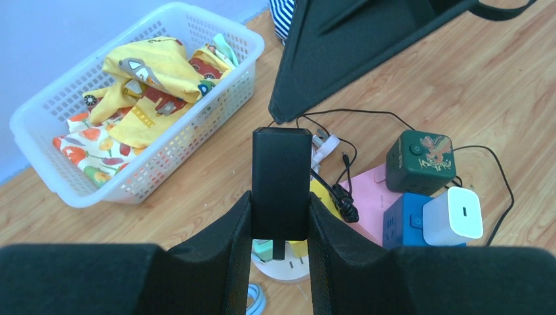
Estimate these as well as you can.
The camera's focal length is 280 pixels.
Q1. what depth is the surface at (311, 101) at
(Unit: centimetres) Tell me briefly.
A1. The depth of the surface at (311, 101) is 11.1 centimetres.

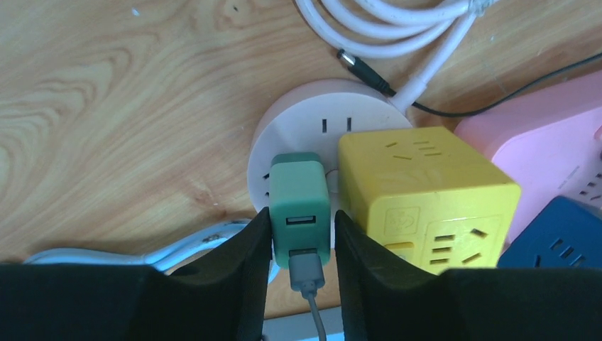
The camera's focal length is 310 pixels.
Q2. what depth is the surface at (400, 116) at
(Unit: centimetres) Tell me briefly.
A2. The depth of the surface at (400, 116) is 15.9 centimetres.

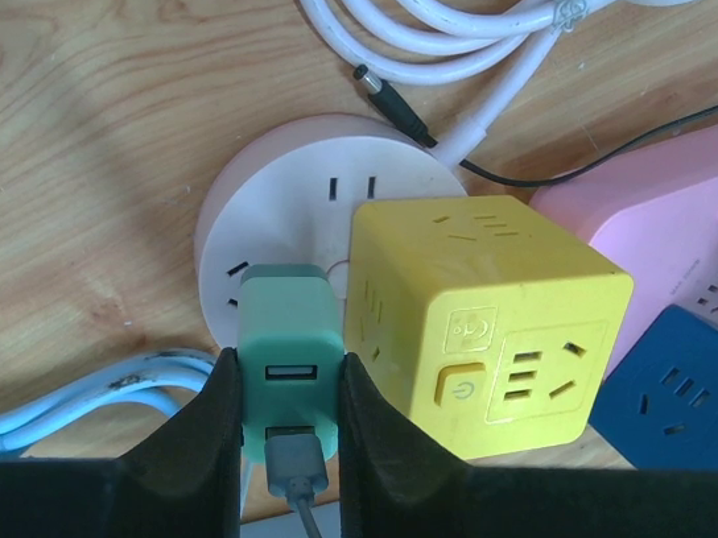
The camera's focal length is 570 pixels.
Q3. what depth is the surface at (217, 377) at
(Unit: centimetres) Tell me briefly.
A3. The depth of the surface at (217, 377) is 11.7 centimetres.

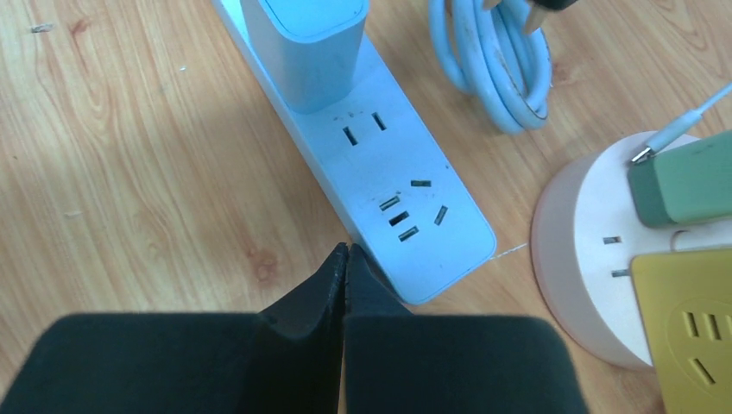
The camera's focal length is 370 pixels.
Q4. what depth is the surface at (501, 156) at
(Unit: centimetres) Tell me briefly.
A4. The depth of the surface at (501, 156) is 17.5 centimetres.

